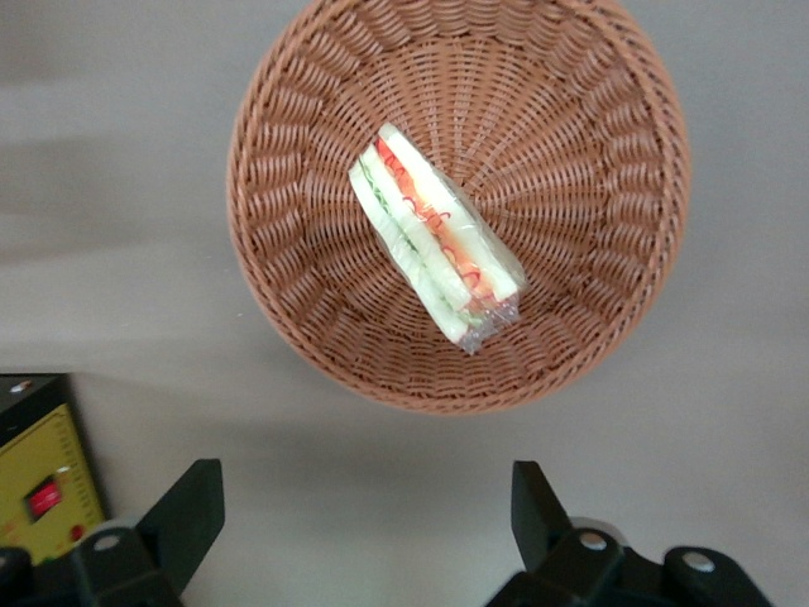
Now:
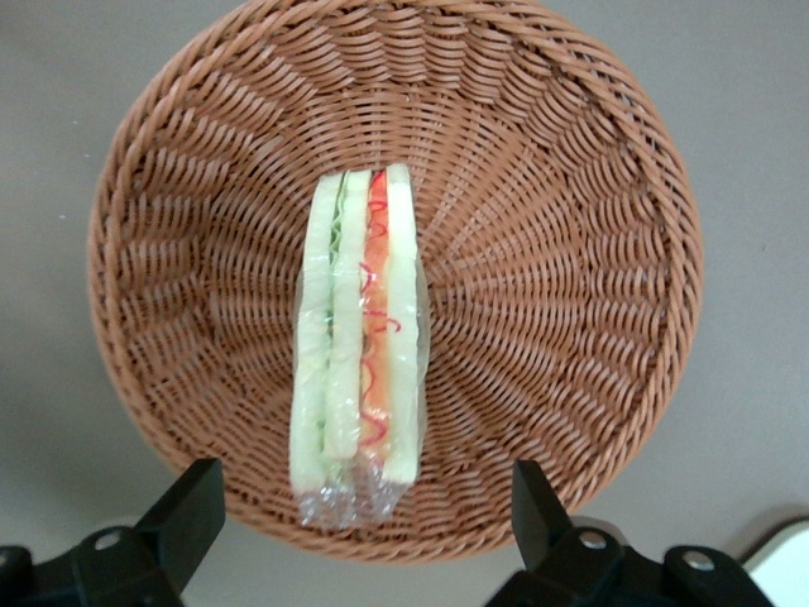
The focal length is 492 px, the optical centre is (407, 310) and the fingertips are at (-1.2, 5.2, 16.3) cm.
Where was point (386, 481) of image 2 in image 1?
[500, 299]
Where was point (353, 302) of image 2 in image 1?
[414, 222]
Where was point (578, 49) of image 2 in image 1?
out of view
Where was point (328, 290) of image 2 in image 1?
[396, 227]
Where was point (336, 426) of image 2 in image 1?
[451, 292]
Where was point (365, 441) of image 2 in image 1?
[472, 287]
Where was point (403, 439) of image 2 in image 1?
[493, 270]
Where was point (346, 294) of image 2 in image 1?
[407, 221]
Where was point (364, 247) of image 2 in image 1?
[398, 188]
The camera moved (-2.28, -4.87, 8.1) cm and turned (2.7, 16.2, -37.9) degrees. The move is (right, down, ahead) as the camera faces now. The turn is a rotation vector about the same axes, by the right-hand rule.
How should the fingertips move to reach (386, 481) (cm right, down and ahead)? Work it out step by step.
Same point in image 1: (500, 299)
Lens distortion: small
Without the rotation = (500, 299) rotated by (-2.7, -16.2, 37.9) degrees = (349, 335)
Shift in y = 335 − 481 = -146 px
Pixels from centre = 335 − 310 = 25 px
Depth = (focal length × move down − pixels from centre × move ahead) / shift = (492 × (-4.87) − 25 × 8.1) / (-146) = (-2396.04 − 202.5) / (-146) = -2598.54 / (-146) = 17.8 cm
Right of the camera = (x − centre x) × depth / focal length = (386 − 407) × 17.8 / 492 = -0.8 cm
Down from the camera = (y − centre y) × depth / focal length = (481 − 310) × 17.8 / 492 = 6.2 cm
From the fingertips = (right, down, depth) − fingertips = (-0.8, 6.2, 17.8) − (-1.2, 5.2, 16.3) = (0.4, 1.0, 1.5) cm
If I closed now, would that point be between the fingertips? maybe
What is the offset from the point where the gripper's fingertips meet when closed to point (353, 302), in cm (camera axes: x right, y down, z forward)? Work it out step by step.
Same point in image 1: (414, 222)
Lens distortion: small
Without the rotation = (414, 222) rotated by (-2.7, -16.2, 37.9) degrees = (329, 221)
Shift in y = 221 − 302 = -81 px
Pixels from centre = 221 − 310 = -89 px
Depth = (focal length × move down − pixels from centre × move ahead) / shift = (492 × (-4.87) − (-89) × 8.1) / (-81) = (-2396.04 − (-720.9)) / (-81) = -1675.14 / (-81) = 20.7 cm
Right of the camera = (x − centre x) × depth / focal length = (353 − 407) × 20.7 / 492 = -2.3 cm
Down from the camera = (y − centre y) × depth / focal length = (302 − 310) × 20.7 / 492 = -0.3 cm
From the fingertips = (right, down, depth) − fingertips = (-2.3, -0.3, 20.7) − (-1.2, 5.2, 16.3) = (-1.1, -5.5, 4.4) cm
If I closed now, would that point be between the fingertips? no
